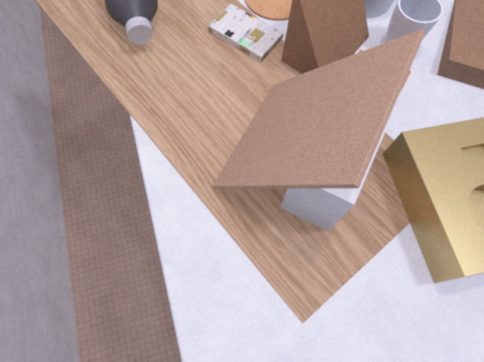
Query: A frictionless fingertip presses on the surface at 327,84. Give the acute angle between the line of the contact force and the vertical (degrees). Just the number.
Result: 52
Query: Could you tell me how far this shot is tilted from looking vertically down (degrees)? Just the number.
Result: 22
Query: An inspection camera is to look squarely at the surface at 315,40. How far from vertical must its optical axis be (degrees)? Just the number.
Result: 61
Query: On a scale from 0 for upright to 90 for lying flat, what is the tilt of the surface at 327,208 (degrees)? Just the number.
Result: 0
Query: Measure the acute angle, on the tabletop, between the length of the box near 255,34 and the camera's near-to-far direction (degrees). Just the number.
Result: 57
